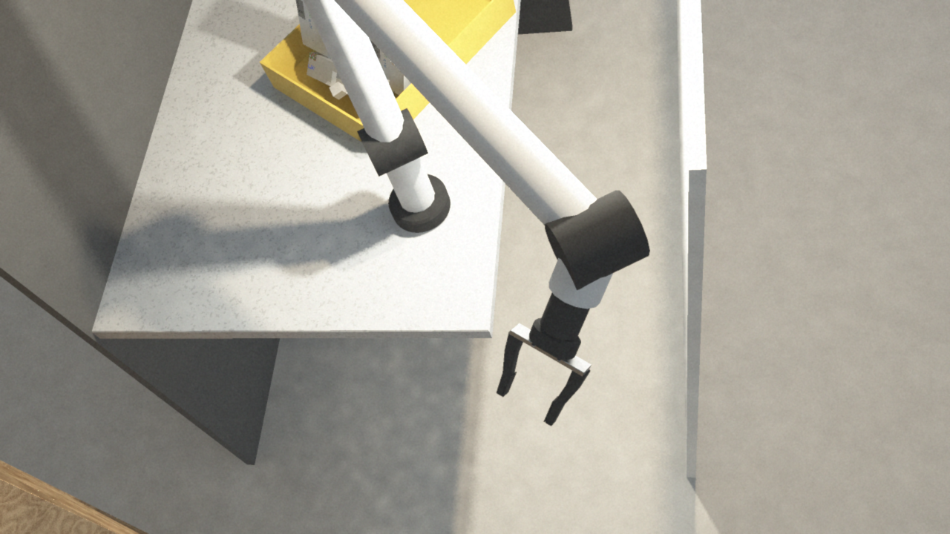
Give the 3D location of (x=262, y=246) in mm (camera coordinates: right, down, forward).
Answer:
(-380, -36, 1693)

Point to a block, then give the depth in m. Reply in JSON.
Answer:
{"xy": [338, 90], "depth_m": 1.743}

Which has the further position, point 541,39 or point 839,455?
point 541,39

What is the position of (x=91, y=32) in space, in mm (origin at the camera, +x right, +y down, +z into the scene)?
(-683, -418, 1689)

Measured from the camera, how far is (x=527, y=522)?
6.937 ft

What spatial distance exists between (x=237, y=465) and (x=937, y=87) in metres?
2.019

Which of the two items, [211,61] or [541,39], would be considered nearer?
[211,61]

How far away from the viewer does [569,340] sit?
3.531 feet

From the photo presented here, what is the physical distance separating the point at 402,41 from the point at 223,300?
2.367 ft

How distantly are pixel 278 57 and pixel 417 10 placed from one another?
293 millimetres

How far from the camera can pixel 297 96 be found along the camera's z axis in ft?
5.946

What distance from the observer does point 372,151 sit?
1459 mm

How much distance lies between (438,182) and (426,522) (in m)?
0.893

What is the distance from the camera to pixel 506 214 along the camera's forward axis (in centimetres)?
252.0

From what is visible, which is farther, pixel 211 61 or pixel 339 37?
pixel 211 61

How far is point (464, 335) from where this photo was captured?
61.03 inches

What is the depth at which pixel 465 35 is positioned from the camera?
176.1 cm

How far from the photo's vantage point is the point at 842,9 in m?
2.638
